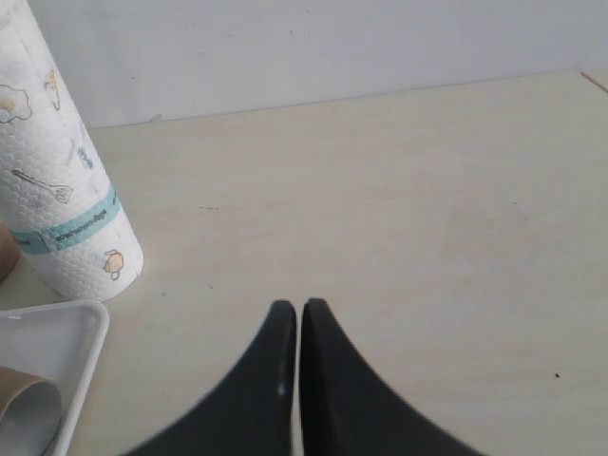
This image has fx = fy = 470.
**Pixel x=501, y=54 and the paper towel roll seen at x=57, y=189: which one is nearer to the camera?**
the paper towel roll seen at x=57, y=189

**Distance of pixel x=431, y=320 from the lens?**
33.9 cm

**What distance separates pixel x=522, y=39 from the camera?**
62.4 cm

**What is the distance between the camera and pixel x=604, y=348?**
30.4 cm

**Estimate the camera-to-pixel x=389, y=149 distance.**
54.6 cm

